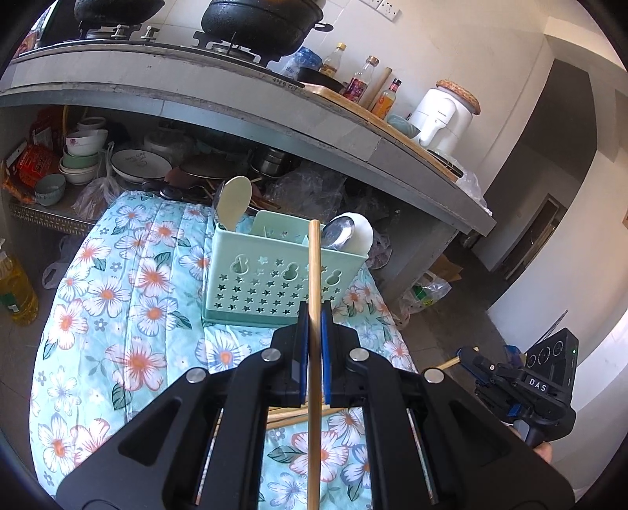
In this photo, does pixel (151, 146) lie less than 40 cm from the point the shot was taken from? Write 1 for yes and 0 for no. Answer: 0
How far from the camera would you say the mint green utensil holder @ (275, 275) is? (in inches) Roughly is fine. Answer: It's 11 in away.
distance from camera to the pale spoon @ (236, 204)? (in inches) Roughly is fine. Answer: That's 11 in.
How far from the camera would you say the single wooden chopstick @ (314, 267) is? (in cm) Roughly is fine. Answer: Roughly 13 cm.
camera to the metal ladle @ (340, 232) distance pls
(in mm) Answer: I'd say 279 mm.
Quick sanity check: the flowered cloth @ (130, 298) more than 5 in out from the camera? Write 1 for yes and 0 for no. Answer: 1
